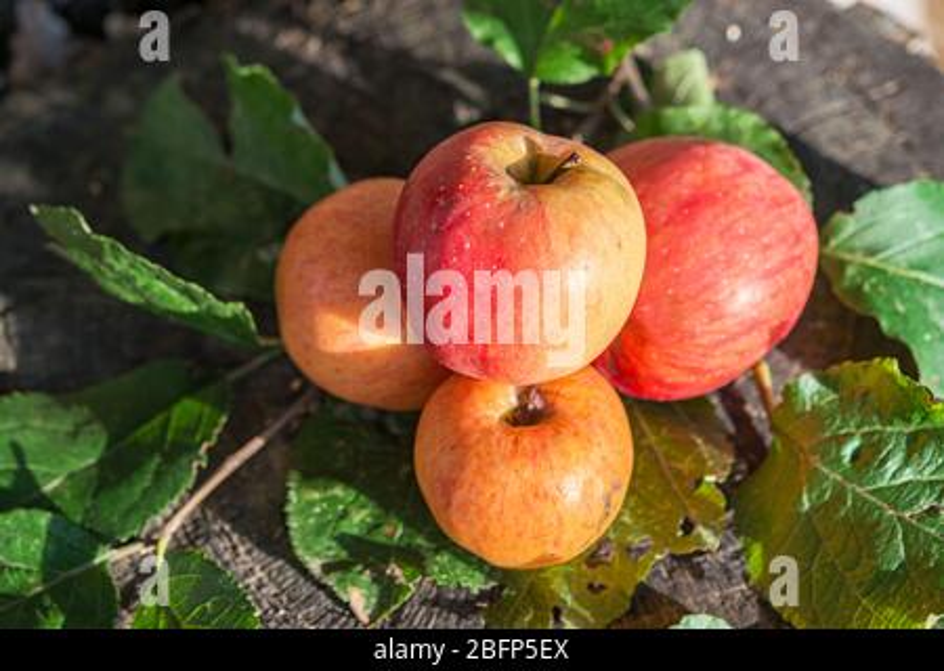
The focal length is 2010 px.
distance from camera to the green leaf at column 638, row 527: 24.0 inches
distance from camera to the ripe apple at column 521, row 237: 21.3 inches
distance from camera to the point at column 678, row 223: 23.2 inches
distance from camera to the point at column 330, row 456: 24.7 inches
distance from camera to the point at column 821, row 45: 27.7 inches
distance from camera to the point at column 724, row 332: 23.3 inches
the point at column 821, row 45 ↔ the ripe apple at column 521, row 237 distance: 8.2 inches
